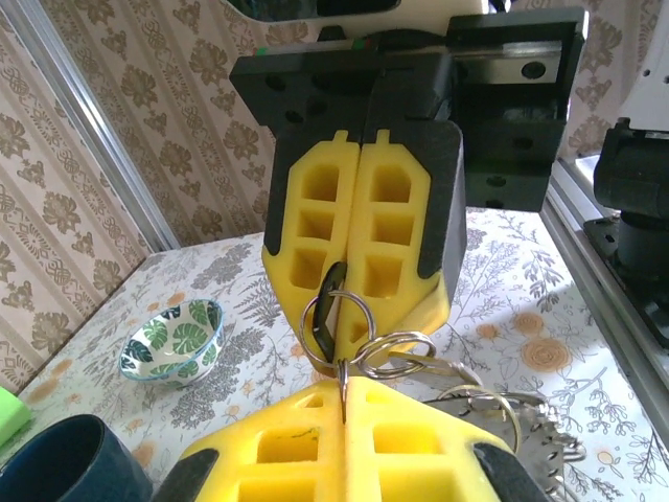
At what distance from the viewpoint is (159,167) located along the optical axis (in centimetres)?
77.8

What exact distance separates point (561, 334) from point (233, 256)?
51.2 centimetres

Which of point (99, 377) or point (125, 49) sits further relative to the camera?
point (125, 49)

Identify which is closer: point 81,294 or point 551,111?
point 551,111

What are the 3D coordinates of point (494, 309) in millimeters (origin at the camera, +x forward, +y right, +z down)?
(421, 162, 59)

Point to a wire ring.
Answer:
[361,303]

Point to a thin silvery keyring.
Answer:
(342, 377)

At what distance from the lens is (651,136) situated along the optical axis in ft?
1.035

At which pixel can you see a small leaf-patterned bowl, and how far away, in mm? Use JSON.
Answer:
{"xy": [172, 340], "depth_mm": 502}

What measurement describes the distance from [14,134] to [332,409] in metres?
0.758

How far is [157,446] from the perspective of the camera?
0.400 meters

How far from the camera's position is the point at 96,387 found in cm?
50.6

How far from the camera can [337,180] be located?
0.117 meters

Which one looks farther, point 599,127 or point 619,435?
point 599,127

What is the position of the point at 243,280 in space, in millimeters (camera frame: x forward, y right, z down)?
(623, -145, 45)

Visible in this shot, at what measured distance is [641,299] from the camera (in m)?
0.368

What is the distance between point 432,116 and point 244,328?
458 millimetres

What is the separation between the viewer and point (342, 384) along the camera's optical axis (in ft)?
0.282

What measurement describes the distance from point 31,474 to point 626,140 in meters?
0.551

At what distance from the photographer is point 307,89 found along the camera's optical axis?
0.416 ft
